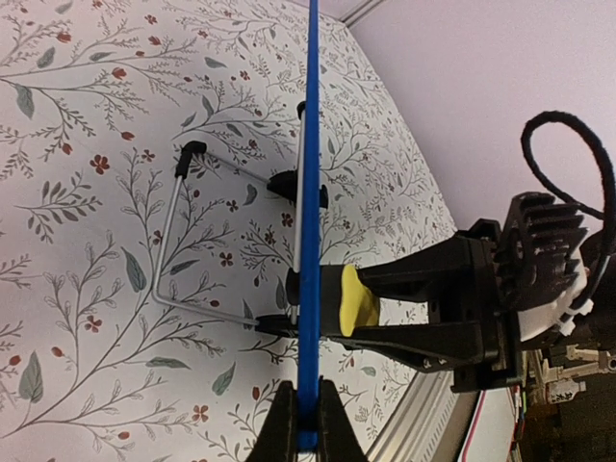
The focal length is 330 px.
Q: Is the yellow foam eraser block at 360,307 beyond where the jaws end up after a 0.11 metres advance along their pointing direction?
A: No.
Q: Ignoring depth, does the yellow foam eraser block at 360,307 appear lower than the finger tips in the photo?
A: No.
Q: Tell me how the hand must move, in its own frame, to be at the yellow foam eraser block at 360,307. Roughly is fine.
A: Using the gripper's own axes, the move from the fingertips to the yellow foam eraser block at 360,307 is 0.03 metres to the right, 0.03 metres down and 0.08 metres forward.
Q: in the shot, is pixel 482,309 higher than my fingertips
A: Yes.
